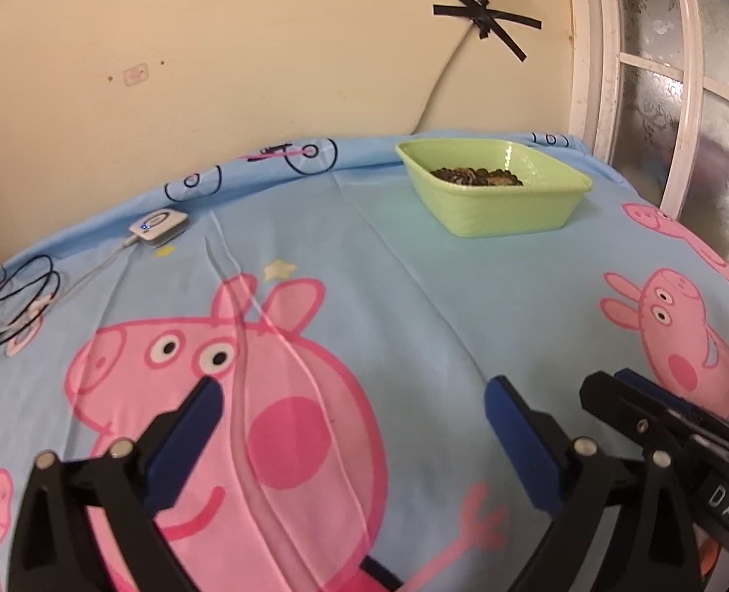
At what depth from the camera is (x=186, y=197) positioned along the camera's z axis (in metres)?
0.345

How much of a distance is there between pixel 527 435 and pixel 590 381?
0.064 metres

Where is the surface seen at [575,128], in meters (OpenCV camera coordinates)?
(0.442, -0.345, 0.492)

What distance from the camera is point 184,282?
0.241 metres

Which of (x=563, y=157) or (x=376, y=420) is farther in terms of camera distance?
(x=563, y=157)

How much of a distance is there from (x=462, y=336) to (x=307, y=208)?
8.61 inches

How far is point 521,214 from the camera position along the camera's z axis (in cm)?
24.5

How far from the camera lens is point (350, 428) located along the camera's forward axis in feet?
0.470

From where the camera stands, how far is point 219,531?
0.334 feet

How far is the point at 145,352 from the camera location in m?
0.183

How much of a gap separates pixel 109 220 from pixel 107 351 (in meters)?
0.252

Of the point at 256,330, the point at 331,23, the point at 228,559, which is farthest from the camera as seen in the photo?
the point at 331,23

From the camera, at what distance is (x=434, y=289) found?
21.5 cm

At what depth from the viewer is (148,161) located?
1.083ft

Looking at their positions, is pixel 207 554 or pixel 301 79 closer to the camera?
pixel 207 554

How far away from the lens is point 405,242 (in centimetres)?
26.3

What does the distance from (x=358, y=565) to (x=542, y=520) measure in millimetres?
81

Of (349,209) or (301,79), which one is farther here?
(301,79)

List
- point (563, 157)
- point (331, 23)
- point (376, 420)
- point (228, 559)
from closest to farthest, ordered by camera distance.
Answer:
point (228, 559) → point (376, 420) → point (331, 23) → point (563, 157)

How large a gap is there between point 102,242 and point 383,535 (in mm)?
454

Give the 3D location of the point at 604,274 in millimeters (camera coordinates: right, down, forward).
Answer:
(203, -18, 216)

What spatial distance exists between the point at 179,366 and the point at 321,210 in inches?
8.24

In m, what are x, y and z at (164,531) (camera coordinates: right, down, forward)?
(-0.092, 0.111, 0.096)
